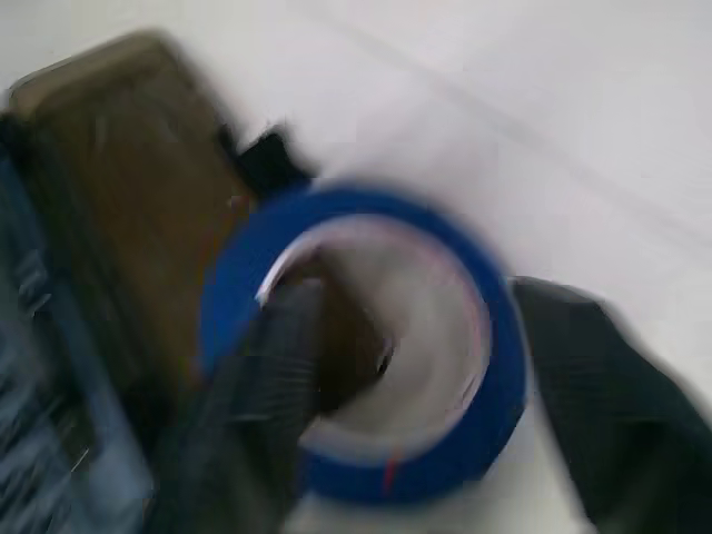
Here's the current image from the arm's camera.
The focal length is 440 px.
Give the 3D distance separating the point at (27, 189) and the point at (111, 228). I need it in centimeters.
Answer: Around 4 centimeters.
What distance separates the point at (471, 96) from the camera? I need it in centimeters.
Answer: Looks like 25 centimeters.
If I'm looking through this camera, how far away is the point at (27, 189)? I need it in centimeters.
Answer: Roughly 20 centimeters from the viewpoint.
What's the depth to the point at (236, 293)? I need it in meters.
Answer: It's about 0.16 meters away.
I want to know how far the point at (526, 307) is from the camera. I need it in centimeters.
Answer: It's roughly 9 centimeters from the lens.
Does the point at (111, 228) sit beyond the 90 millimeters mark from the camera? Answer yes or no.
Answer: Yes.
